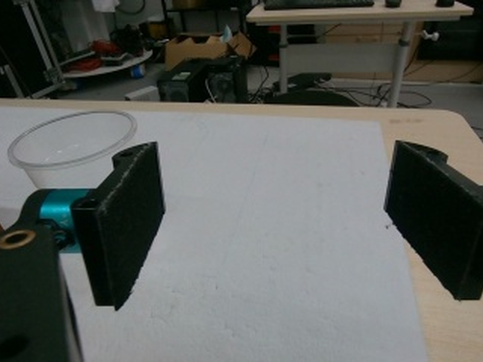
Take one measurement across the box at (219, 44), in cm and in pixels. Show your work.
Actual size ≈ 67.6 cm
Opposite edges: (166, 54), (248, 40)
Size in the image = √((248 - 166)² + (54 - 40)²) = 83 px
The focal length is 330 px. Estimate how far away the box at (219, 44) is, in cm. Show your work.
Depth = focal length × actual size / size in the image = 330 × 67.6 / 83 = 268.8 cm
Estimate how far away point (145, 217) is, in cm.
9.6
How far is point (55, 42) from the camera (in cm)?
246.0
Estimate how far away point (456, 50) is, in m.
2.200
